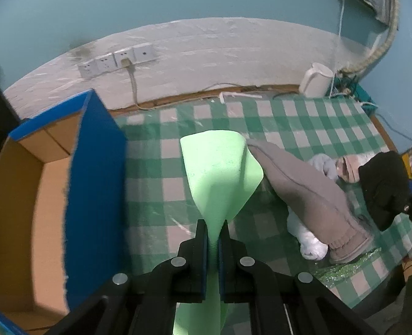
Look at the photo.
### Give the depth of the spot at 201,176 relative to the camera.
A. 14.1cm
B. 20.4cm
A

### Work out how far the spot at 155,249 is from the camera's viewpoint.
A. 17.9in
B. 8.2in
B

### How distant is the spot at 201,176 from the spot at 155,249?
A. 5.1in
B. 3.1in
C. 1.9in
A

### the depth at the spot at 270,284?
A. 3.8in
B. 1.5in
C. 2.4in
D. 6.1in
C

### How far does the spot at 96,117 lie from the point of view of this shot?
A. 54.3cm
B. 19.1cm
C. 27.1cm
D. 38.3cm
B

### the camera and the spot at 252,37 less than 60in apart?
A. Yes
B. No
A

